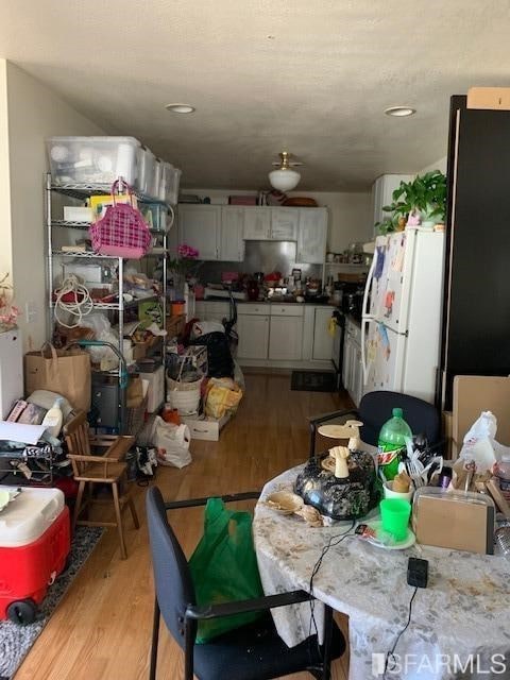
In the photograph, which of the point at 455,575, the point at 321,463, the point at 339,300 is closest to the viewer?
the point at 455,575

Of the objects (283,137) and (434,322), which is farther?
(283,137)

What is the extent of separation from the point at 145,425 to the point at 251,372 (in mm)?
2860

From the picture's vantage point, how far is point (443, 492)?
1.48 meters

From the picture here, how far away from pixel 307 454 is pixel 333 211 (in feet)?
12.7

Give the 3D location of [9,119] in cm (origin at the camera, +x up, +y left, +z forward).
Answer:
(110, 122, 252)

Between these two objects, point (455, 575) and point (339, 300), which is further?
point (339, 300)

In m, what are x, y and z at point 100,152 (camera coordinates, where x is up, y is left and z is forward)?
(1.08, 0.89, 2.91)

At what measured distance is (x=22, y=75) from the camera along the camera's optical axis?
2602 millimetres

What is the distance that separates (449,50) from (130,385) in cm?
252

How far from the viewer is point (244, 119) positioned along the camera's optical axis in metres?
3.26

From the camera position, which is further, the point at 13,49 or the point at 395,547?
the point at 13,49

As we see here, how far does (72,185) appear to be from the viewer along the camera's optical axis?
2.90 metres

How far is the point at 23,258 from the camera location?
2.73 meters

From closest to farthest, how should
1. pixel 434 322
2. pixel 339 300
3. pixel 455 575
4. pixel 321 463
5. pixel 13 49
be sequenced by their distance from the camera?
pixel 455 575 → pixel 321 463 → pixel 13 49 → pixel 434 322 → pixel 339 300

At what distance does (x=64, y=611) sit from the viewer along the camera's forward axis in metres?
2.04

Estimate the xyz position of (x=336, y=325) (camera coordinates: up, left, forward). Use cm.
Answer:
(17, -94, 587)

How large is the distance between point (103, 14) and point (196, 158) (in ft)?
8.98

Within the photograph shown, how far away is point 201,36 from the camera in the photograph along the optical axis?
206 centimetres

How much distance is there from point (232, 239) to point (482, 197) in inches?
166

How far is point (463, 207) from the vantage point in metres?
2.59

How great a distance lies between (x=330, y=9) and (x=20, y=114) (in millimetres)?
1694

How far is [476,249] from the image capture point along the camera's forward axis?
2.61m
